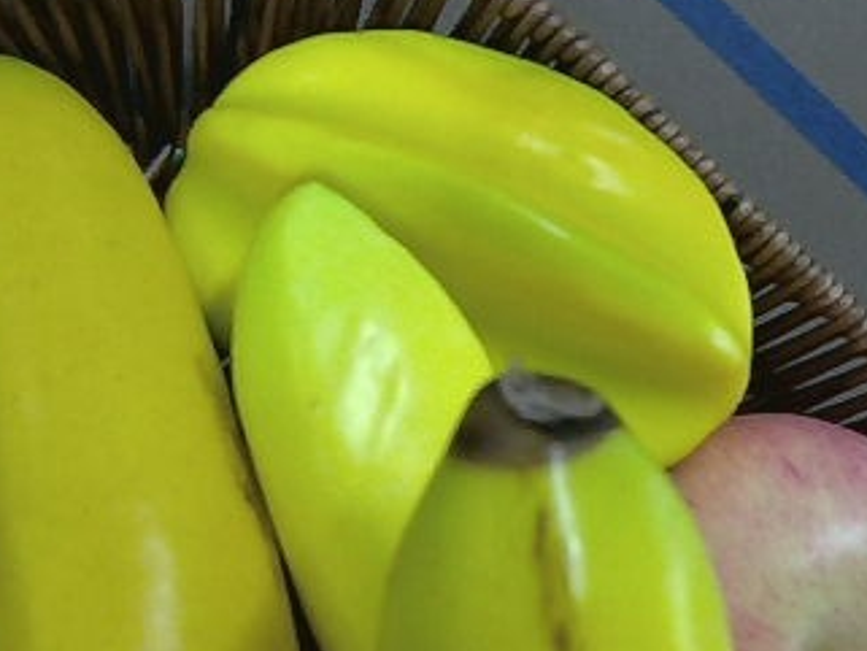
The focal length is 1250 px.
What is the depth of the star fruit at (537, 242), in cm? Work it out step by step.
True span ≈ 9.7 cm
Edge pixels: (198, 125), (752, 317)
Span in pixels = √((752 - 198)² + (317 - 125)²) = 586 px
Depth = focal length × true span / span in pixels = 1250 × 9.7 / 586 = 20.7 cm
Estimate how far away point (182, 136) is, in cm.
23.9
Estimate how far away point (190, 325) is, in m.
0.188
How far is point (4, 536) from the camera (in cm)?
16.8
